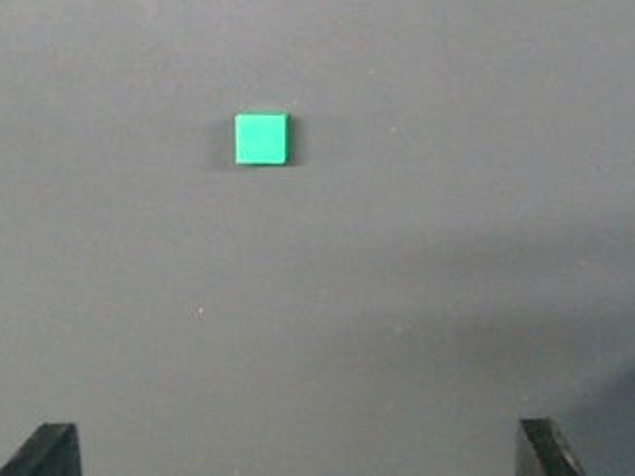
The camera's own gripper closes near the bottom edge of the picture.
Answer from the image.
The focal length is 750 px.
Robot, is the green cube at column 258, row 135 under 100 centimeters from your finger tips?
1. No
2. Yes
2

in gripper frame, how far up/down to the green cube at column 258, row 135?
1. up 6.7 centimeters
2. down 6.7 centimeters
1

